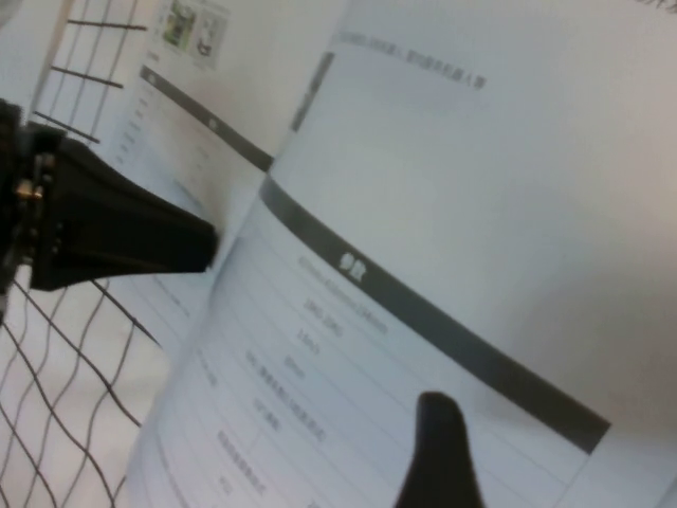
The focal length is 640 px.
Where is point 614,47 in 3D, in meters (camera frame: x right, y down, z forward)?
(0.080, -0.063, 0.186)

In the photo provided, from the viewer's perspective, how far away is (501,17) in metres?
0.21

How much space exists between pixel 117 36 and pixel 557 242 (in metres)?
0.39

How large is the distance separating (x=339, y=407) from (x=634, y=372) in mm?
101

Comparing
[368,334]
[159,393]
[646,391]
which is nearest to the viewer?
[646,391]

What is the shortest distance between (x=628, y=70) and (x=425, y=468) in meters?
0.14

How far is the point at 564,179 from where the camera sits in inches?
7.39

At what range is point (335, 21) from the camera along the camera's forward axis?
0.882 ft

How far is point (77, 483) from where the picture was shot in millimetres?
378

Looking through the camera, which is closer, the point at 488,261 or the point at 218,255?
the point at 488,261

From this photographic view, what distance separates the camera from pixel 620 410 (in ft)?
0.55

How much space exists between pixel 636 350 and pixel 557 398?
2.5cm

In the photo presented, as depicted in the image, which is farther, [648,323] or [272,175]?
[272,175]

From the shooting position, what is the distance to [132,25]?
0.44 m

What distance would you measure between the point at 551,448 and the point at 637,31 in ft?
0.39

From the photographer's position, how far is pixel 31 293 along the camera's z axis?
484 mm

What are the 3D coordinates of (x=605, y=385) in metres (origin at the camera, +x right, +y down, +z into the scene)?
(0.071, 0.031, 0.171)

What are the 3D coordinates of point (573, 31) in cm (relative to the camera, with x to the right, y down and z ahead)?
(7.1, -7.1, 19.5)

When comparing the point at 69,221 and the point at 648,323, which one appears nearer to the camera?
the point at 648,323

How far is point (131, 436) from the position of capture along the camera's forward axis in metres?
0.34

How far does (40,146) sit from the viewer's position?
27.8 centimetres

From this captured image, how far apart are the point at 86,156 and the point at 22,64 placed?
418mm

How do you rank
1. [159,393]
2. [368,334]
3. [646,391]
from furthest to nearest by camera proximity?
[159,393], [368,334], [646,391]
